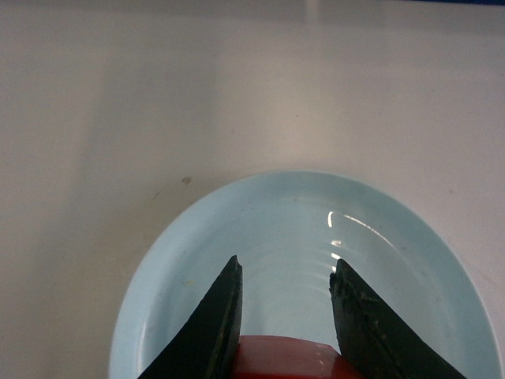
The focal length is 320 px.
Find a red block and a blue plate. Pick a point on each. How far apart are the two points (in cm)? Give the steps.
Red block: pixel (285, 356), depth: about 7.6 cm
Blue plate: pixel (260, 220), depth: about 18.5 cm
Offset in the image plane: about 2.5 cm
Depth offset = 18.5 - 7.6 = 10.9 cm
Straight-line distance = sqrt(offset in the image plane^2 + depth offset^2) = sqrt(2.5^2 + 10.9^2) = 11.2 cm
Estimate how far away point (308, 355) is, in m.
0.076
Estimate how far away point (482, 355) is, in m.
0.153
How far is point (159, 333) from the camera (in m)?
0.163
